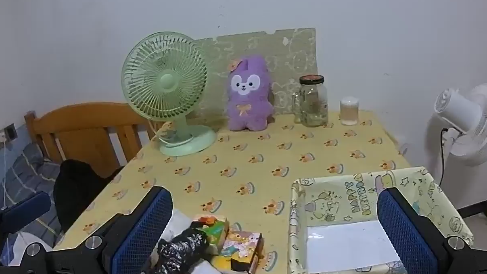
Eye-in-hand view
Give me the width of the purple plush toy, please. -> ~11.8cm
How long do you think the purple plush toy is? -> ~22.2cm
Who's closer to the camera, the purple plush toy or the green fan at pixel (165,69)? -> the green fan
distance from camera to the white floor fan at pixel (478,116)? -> ~58.9cm
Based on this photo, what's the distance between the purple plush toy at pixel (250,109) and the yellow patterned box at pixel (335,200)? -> ~43.5cm
